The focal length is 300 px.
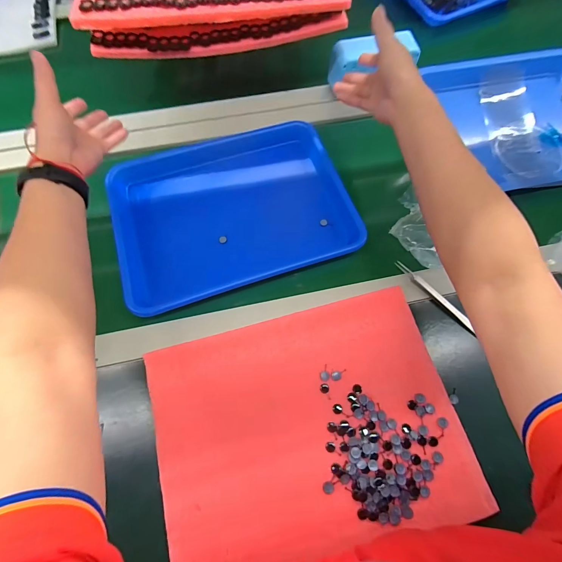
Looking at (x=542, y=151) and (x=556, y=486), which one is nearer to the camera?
(x=556, y=486)

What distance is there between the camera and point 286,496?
12.53 inches

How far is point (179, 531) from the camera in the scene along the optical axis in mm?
305

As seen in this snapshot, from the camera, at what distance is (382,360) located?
36.8cm

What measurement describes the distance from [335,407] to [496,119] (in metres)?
0.554

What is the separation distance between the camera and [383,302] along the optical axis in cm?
39.3

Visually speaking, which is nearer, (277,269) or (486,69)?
(277,269)

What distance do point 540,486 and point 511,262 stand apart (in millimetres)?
163

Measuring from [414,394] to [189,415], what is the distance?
0.268 m

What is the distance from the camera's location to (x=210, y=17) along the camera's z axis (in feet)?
1.233

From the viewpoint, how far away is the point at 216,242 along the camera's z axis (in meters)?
0.438

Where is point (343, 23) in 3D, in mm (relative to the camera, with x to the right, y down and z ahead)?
(89, -363, 417)

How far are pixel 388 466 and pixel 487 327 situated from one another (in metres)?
0.189

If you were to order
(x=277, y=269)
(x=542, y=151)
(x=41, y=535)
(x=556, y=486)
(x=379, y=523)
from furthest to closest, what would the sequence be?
1. (x=542, y=151)
2. (x=277, y=269)
3. (x=379, y=523)
4. (x=556, y=486)
5. (x=41, y=535)

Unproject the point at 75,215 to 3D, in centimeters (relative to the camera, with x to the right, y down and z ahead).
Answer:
(-21.9, -6.9, 31.4)

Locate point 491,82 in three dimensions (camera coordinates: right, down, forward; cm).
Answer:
(37.8, -35.7, 53.0)

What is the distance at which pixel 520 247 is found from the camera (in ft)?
0.821

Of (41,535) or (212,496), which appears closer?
(41,535)

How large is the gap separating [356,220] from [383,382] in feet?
0.722

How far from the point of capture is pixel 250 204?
1.542ft

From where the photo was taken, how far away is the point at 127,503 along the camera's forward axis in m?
0.316

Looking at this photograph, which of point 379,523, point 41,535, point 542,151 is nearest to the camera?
point 41,535

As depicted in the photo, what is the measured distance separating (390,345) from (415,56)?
48.6cm
